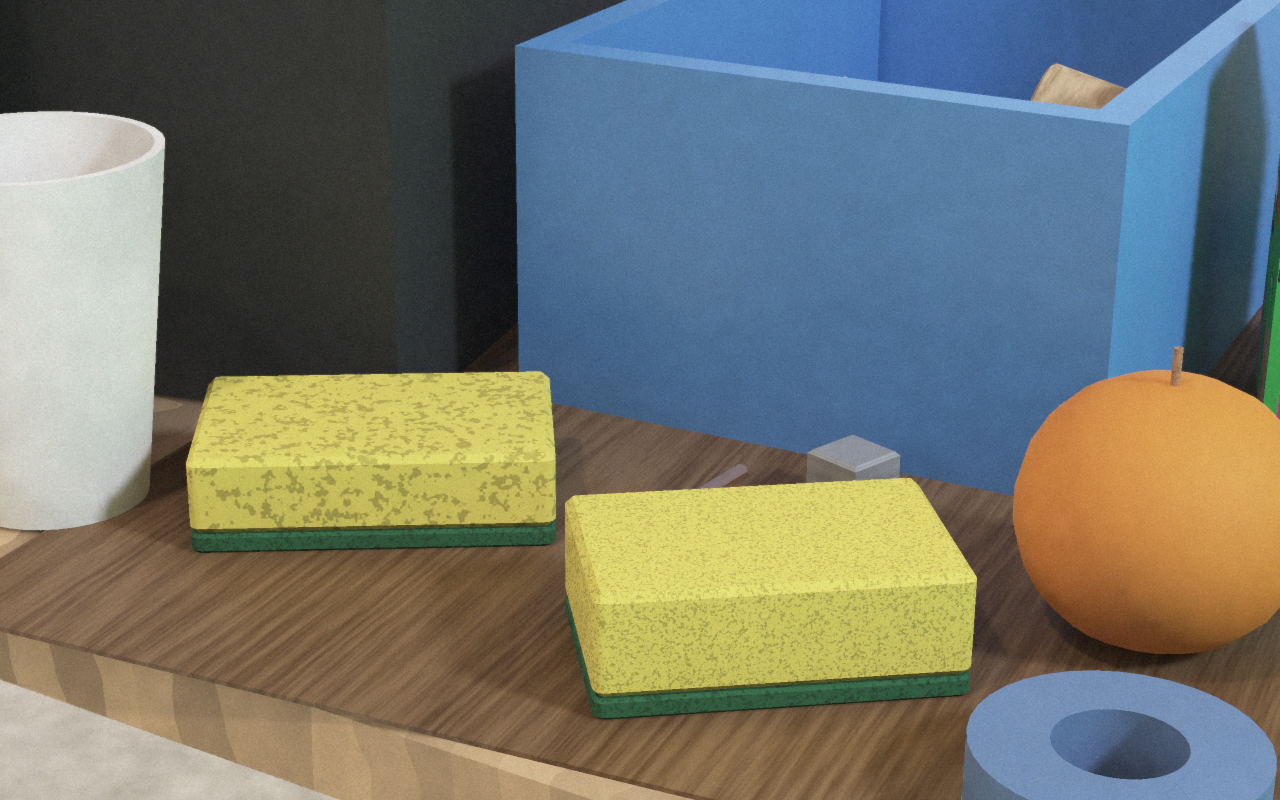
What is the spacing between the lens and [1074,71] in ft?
2.554

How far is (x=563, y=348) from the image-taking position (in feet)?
2.550

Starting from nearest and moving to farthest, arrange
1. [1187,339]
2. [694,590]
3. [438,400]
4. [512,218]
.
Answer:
[694,590] < [438,400] < [1187,339] < [512,218]

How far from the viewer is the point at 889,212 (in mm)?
707

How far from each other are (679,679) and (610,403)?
20.2 cm

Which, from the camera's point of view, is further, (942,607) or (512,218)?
(512,218)

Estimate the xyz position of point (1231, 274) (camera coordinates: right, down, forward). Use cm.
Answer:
(20.7, -4.4, 82.4)

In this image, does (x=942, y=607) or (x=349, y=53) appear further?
(x=349, y=53)

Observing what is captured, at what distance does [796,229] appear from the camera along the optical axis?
2.372 ft

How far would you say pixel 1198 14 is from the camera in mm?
934

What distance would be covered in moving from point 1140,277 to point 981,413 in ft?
0.205

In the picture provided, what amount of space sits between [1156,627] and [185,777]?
1.504m

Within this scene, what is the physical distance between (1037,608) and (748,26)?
1.014 ft

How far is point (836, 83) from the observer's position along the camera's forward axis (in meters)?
0.705

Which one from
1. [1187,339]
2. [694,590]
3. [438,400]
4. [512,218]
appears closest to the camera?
[694,590]

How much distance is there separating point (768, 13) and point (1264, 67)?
18.7cm

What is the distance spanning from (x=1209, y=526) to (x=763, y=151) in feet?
0.663

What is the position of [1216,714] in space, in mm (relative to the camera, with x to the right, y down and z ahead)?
(136, 74, 556)

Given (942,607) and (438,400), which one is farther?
(438,400)

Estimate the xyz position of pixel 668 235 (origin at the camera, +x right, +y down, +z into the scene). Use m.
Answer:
(0.009, -0.052, 0.745)

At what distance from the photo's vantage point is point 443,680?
608 mm

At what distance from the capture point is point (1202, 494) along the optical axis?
584 millimetres

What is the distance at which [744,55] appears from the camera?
878 millimetres
